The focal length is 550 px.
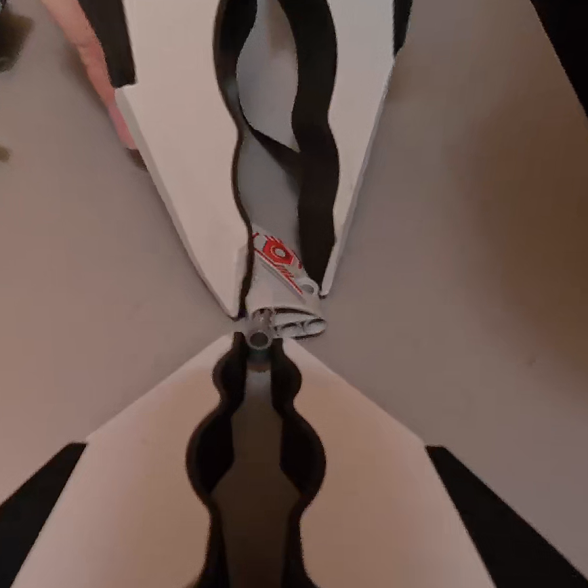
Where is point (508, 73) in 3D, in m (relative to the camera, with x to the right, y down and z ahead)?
(0.087, -0.086, 0.257)

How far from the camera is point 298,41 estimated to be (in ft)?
0.52

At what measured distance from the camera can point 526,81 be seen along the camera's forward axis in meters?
0.26

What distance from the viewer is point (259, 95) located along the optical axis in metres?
0.19

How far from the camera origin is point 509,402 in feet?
0.60

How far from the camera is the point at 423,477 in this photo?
0.09 m

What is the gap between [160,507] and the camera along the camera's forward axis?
0.252 feet

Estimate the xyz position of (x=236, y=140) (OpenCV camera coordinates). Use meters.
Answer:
(-0.015, -0.034, 0.139)

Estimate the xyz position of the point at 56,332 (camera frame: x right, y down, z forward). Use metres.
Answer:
(-0.066, 0.013, 0.148)

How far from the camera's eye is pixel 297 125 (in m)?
0.16

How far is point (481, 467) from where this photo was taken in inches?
6.60

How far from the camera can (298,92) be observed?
0.528 feet
